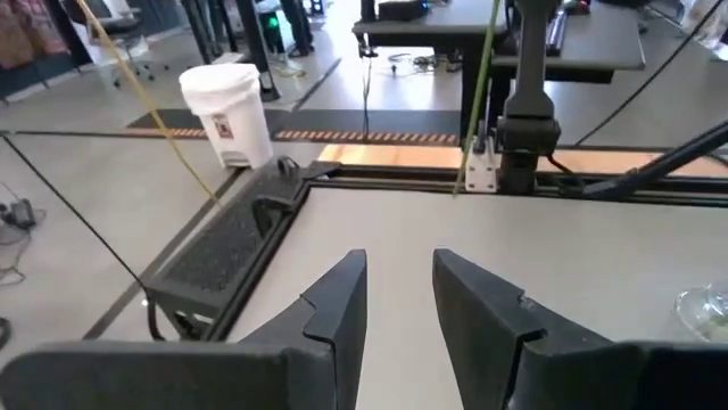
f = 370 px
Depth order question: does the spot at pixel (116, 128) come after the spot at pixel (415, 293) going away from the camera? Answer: Yes
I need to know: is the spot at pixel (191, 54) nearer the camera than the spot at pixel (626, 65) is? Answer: No
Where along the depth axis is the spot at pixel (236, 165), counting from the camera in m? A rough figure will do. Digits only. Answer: 2.41
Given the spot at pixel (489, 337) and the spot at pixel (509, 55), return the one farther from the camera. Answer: spot at pixel (509, 55)
